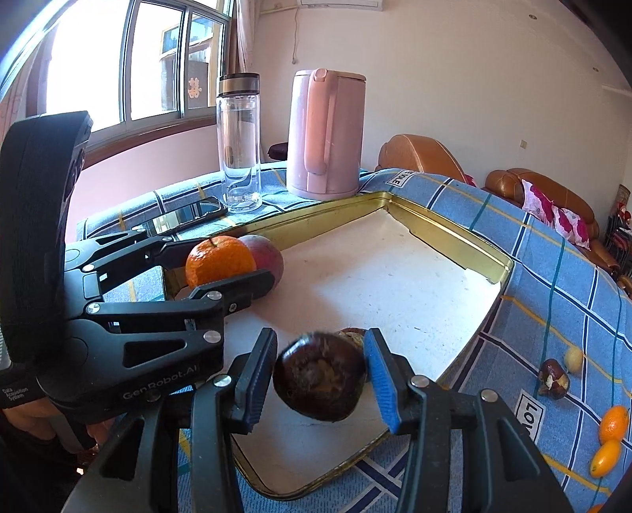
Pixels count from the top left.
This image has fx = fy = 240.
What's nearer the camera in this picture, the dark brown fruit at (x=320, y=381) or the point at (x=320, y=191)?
the dark brown fruit at (x=320, y=381)
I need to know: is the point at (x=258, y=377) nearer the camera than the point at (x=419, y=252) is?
yes
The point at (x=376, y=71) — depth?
166.7cm
